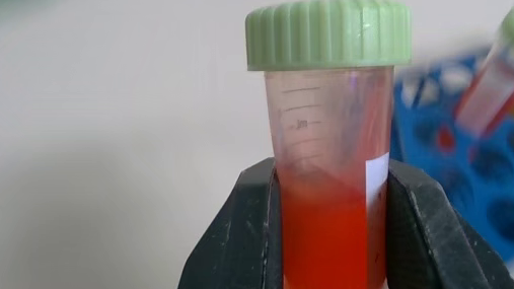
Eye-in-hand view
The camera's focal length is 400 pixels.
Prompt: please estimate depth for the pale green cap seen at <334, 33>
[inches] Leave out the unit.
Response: 2.7

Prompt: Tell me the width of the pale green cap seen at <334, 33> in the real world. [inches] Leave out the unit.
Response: 0.5

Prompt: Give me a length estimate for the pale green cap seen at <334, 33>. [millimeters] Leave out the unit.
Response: 32

